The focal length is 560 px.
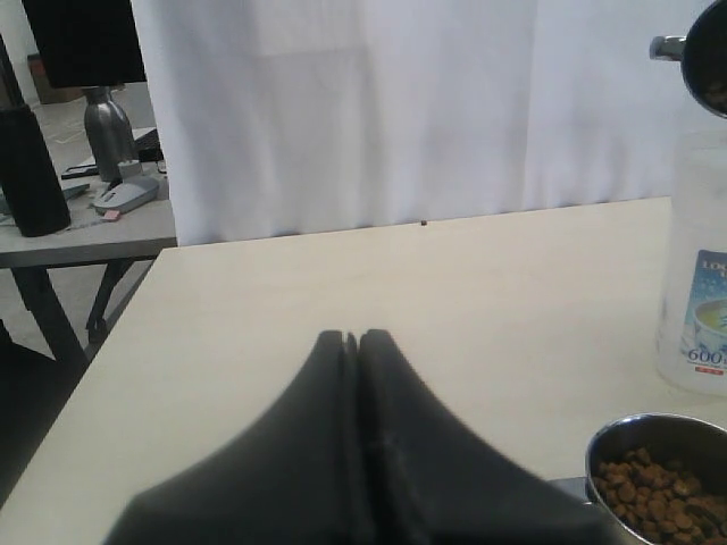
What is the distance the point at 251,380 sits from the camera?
45.2 centimetres

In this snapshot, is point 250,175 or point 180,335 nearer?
point 180,335

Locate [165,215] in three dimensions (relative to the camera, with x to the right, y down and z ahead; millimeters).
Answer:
(-300, -49, 862)

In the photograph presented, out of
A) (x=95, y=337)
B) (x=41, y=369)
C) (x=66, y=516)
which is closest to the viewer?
(x=66, y=516)

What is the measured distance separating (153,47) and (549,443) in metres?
0.521

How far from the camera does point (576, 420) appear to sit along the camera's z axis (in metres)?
0.382

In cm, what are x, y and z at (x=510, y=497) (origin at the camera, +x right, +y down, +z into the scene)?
(1.6, 2.7, 6.1)

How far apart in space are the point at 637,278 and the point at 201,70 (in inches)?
19.14

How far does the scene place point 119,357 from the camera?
50.1cm

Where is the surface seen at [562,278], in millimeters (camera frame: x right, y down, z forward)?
(196, 31, 546)

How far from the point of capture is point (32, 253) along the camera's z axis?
79.0 cm

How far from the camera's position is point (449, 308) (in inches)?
20.39

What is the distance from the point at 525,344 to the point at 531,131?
0.947 feet

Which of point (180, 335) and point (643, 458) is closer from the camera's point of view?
point (643, 458)

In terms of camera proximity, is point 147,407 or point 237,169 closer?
point 147,407

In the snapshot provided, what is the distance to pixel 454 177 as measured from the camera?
26.28 inches

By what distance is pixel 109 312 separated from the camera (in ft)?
3.807

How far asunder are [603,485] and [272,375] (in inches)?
10.45

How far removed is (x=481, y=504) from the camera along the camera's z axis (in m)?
0.058

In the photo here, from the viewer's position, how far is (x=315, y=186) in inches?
26.14

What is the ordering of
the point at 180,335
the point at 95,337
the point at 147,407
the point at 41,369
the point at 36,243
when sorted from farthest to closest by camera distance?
the point at 95,337 > the point at 36,243 > the point at 41,369 > the point at 180,335 > the point at 147,407

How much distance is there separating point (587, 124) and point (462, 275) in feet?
0.802

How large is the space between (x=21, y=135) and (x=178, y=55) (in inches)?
13.34
